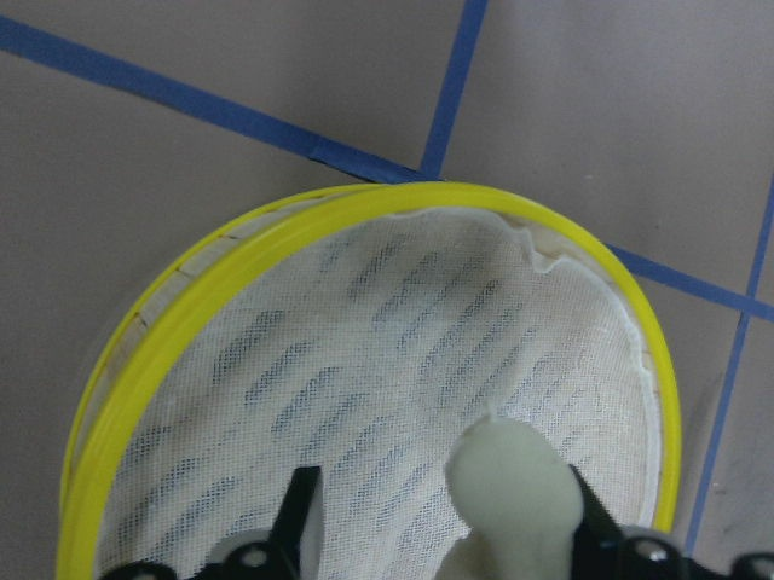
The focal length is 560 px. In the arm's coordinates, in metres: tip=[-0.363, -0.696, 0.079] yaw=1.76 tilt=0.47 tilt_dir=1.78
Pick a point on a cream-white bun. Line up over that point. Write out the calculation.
Cream-white bun: at (514, 488)
Spot straight below the gripper: (433, 492)
Error right in the image ≈ 0.008 m
Error up in the image ≈ 0.010 m
Image right, in the arm's axes = (cos(yaw), sin(yaw)) = (cos(1.76), sin(1.76)) = (-0.188, 0.982)
Image up, in the arm's axes = (-sin(yaw), cos(yaw)) = (-0.982, -0.188)
Move = error right × image right + error up × image up = 0.008 × (-0.188, 0.982) + 0.010 × (-0.982, -0.188) = (-0.011, 0.006) m
Target = tip + move = (-0.363, -0.696) + (-0.011, 0.006) = (-0.374, -0.690) m
Distance to move = √((-0.011)² + 0.006²) = 0.013 m
Lined up before the move (within 0.02 m)? 0.013 < 0.02, so yes
